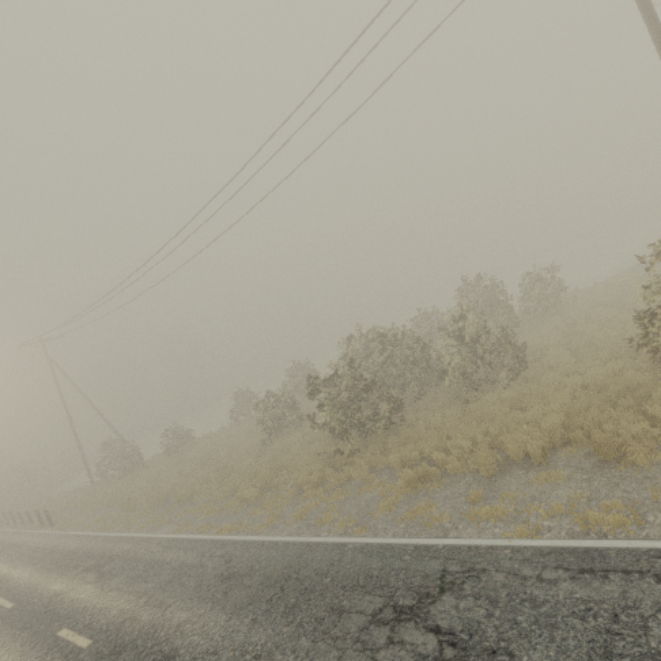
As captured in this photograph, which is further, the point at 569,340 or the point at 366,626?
the point at 569,340

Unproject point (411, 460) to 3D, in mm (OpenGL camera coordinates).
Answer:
(2304, -3604, -12279)

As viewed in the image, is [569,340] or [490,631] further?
[569,340]

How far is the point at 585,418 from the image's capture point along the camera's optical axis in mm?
9242

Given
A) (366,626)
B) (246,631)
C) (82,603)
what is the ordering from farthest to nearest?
(82,603), (246,631), (366,626)

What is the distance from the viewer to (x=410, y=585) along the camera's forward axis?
707cm

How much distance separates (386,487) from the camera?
36.2 ft

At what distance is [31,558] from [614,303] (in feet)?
89.7

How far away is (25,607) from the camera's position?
1422cm

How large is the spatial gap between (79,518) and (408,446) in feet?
70.3

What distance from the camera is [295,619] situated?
24.7ft

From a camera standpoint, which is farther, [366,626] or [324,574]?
[324,574]

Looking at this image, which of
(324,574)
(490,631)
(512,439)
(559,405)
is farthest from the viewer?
(559,405)

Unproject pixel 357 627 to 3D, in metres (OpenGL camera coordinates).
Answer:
(0.42, -4.37, -6.68)

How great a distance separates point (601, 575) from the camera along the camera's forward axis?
5553mm

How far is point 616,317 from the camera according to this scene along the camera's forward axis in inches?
633

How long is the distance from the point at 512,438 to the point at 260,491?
30.1 feet

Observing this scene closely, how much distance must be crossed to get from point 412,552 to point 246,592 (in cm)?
358

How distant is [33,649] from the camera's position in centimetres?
1107

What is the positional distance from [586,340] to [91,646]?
53.8 ft

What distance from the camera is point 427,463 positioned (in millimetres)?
11839

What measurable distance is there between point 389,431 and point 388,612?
8.37 meters

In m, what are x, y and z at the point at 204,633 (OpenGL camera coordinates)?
(-2.25, -5.47, -8.39)
